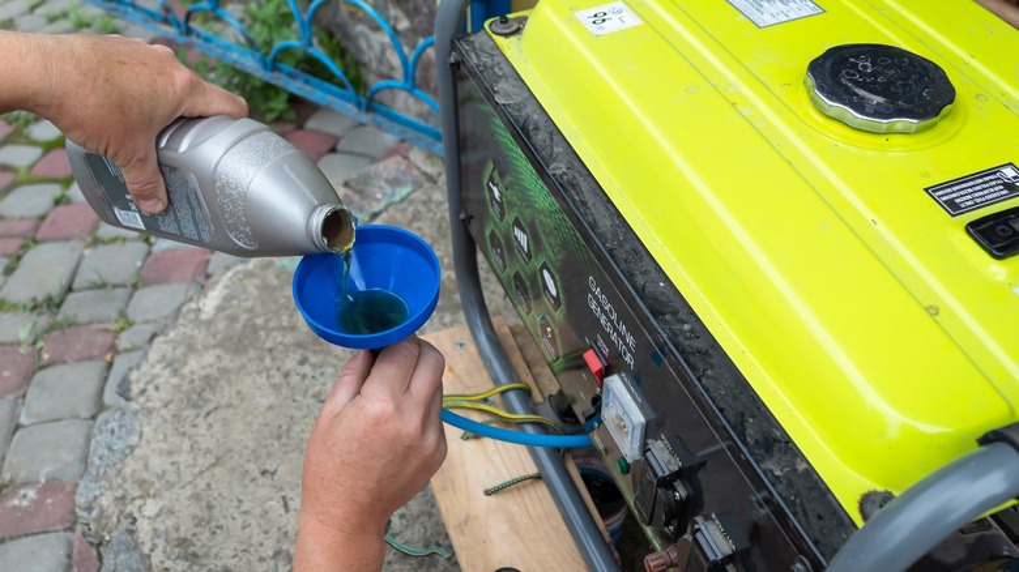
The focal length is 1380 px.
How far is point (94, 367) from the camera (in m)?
1.541
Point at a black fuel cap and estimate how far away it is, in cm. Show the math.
Location: (879, 88)
Endpoints: (806, 76), (954, 101)
Size in the image = √((954 - 806)² + (101 - 76)²) = 150 px
Real size ≈ 9.3 cm
Distance from the camera = focal length · real size / size in the image = 1380 · 9.3 / 150 = 85.6 cm
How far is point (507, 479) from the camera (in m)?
1.190
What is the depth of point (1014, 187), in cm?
81.4
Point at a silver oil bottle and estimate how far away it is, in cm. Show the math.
Location: (226, 192)
Endpoints: (72, 166), (352, 216)
Size in the image = √((352 - 72)² + (216 - 166)²) = 284 px
Real size ≈ 20.0 cm
Distance from the camera = focal length · real size / size in the image = 1380 · 20.0 / 284 = 97.2 cm
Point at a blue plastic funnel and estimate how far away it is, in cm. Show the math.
Location: (371, 277)
Endpoints: (298, 308), (438, 263)
Size in the image = √((438 - 298)² + (308 - 263)²) = 147 px
Real size ≈ 10.0 cm
Distance from the camera = focal length · real size / size in the image = 1380 · 10.0 / 147 = 93.9 cm
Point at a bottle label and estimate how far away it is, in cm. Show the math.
Location: (165, 222)
Endpoints: (85, 162), (210, 225)
Size in the image = √((210 - 85)² + (225 - 162)²) = 140 px
Real size ≈ 10.5 cm
Distance from the camera = focal length · real size / size in the image = 1380 · 10.5 / 140 = 103.5 cm
